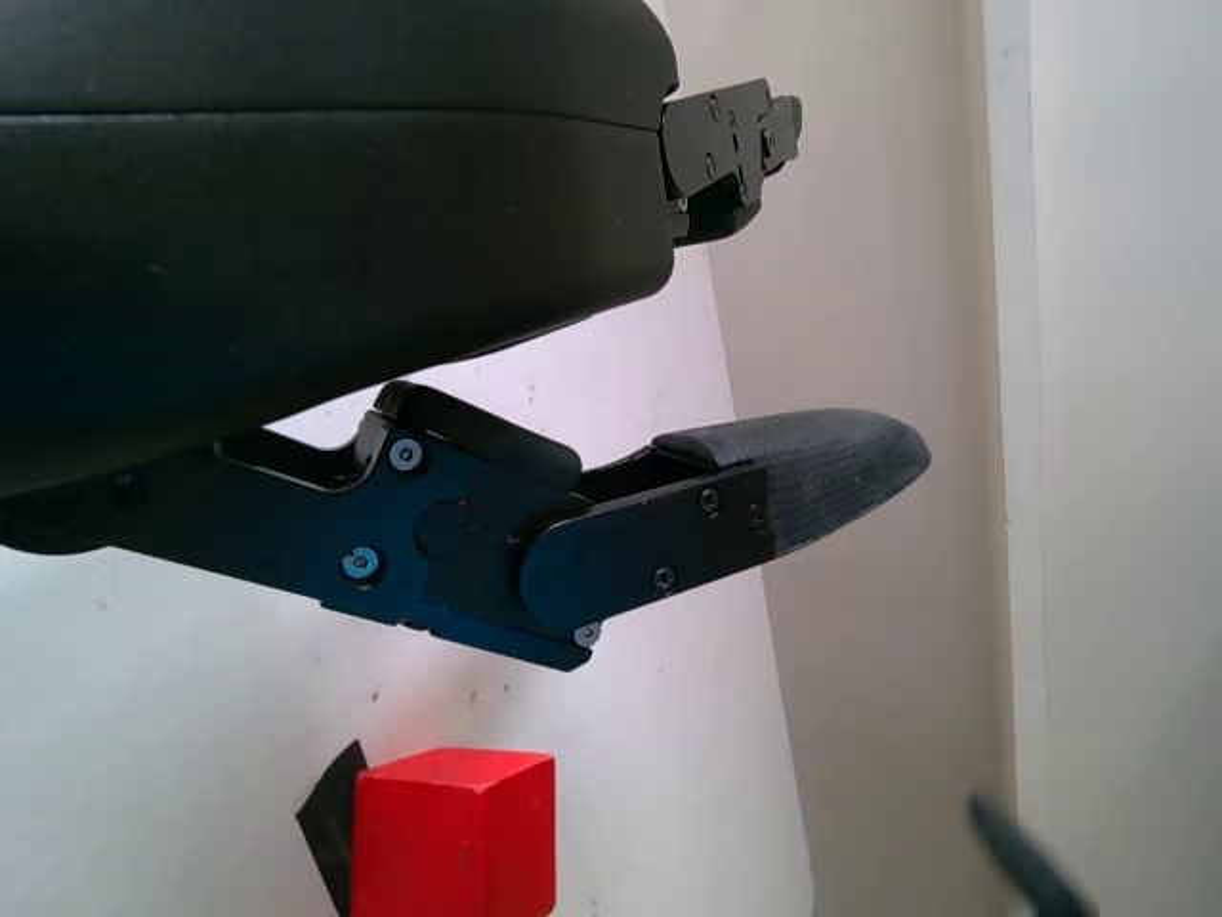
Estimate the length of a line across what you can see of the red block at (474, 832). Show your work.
Actual size ≈ 4.6 cm
Edge pixels: (354, 832), (554, 832)
Size in pixels = 554 - 354 = 200 px
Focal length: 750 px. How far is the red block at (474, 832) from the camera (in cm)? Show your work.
Distance = focal length × actual size / size in pixels = 750 × 4.6 / 200 = 17.2 cm
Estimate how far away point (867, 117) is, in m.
0.361
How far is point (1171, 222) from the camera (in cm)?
35.0
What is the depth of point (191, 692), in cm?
14.3
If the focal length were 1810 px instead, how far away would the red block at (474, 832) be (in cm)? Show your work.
Distance = focal length × actual size / size in pixels = 1810 × 4.6 / 200 = 41.6 cm
